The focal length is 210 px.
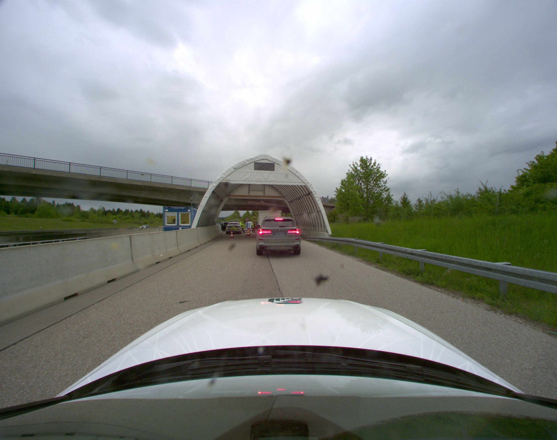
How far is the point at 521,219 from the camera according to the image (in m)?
7.02

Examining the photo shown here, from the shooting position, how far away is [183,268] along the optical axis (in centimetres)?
672

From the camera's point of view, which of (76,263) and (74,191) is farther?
(74,191)

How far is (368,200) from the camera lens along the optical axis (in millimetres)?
32397

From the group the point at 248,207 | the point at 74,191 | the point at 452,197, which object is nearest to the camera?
the point at 452,197

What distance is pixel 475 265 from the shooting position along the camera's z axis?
422cm

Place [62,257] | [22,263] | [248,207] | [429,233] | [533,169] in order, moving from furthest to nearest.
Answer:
[248,207] > [533,169] > [429,233] > [62,257] > [22,263]

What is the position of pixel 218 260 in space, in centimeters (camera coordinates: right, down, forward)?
(-249, 160, 816)

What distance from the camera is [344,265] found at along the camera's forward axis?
278 inches

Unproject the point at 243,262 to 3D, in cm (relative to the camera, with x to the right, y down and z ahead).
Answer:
(-146, 159, 777)

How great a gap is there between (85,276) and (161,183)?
29109 millimetres

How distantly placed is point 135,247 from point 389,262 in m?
8.77

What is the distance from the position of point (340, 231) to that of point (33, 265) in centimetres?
1622

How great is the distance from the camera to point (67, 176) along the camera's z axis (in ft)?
74.0

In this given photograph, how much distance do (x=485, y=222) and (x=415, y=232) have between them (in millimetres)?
2950

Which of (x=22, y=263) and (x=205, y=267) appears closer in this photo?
(x=22, y=263)

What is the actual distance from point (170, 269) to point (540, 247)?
1044 centimetres

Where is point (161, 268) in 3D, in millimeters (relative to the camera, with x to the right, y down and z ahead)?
(-4004, 1627, 6926)

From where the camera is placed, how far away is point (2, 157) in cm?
2006

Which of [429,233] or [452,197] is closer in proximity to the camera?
[429,233]

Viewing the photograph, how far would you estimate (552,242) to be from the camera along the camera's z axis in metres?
5.36

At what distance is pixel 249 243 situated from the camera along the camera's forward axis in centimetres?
1419

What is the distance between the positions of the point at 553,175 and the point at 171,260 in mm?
21738
